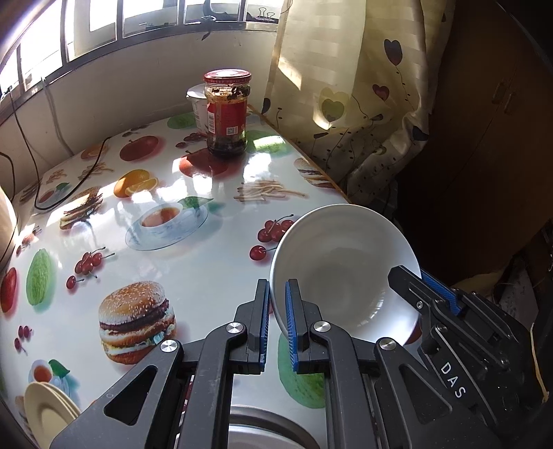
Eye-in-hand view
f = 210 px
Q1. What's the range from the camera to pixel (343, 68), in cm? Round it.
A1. Looks like 30 centimetres.

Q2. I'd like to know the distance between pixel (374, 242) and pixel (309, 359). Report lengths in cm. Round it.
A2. I get 12 centimetres.

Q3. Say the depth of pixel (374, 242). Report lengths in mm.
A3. That's 153 millimetres.

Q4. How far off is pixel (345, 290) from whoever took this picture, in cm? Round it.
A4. 16 centimetres.

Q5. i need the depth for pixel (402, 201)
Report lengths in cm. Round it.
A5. About 75 centimetres from the camera.

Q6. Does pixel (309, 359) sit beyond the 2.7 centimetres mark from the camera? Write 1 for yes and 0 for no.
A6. 1

